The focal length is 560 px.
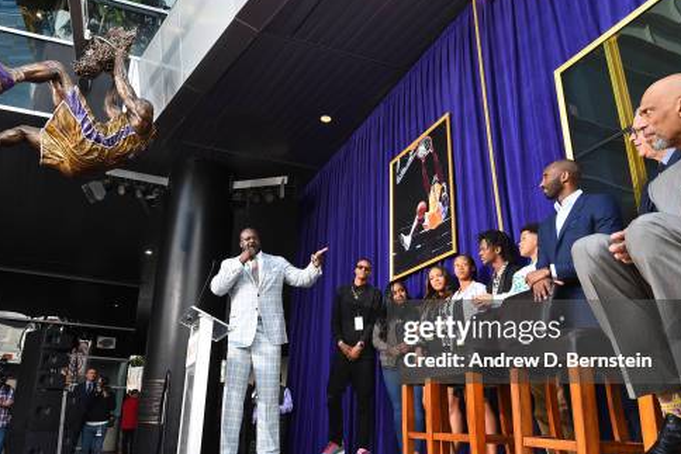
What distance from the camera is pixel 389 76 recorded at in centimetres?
542

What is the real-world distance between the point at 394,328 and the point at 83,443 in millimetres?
4792

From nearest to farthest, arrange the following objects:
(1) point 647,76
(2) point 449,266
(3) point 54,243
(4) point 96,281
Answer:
(1) point 647,76 < (2) point 449,266 < (3) point 54,243 < (4) point 96,281

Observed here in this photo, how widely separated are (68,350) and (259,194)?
3030mm

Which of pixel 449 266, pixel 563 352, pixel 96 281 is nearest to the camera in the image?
pixel 563 352

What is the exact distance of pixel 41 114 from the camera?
6011 mm

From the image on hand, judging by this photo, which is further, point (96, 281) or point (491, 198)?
point (96, 281)

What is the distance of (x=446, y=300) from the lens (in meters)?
3.60

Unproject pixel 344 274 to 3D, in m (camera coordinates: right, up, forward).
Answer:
(0.03, -0.53, 6.13)

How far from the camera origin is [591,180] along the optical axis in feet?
9.88

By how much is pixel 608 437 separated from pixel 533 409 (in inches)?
14.3

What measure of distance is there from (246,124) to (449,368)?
450 centimetres

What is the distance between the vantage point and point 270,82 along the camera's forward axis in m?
5.49

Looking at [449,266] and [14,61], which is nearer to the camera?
[449,266]

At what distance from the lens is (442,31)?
4.82 metres

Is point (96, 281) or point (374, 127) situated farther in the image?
point (96, 281)

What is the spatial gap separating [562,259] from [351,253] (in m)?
3.83

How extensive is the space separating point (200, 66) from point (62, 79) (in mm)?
1219

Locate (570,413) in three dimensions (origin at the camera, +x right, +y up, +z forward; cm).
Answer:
(106, -87, 262)

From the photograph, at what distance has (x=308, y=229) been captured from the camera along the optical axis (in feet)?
24.4

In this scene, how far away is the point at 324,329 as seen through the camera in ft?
21.1

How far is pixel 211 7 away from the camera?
16.5ft

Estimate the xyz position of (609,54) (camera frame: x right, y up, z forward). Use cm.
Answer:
(141, 91, 305)
